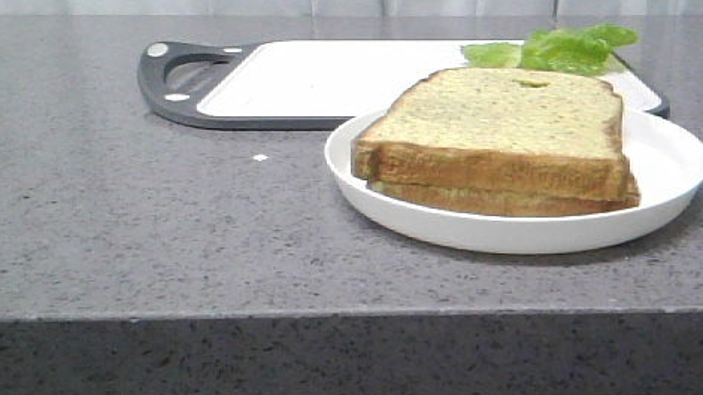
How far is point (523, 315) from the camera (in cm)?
26.3
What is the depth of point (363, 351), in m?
0.266
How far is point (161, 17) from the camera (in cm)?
85.6
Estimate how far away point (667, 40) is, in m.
0.875
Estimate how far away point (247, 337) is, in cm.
26.2
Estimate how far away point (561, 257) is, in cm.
29.2
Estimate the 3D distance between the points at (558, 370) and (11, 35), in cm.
83.7
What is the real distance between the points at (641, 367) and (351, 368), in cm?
10.7
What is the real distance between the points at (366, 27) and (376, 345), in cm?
64.5
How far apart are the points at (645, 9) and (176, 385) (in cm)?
74.3
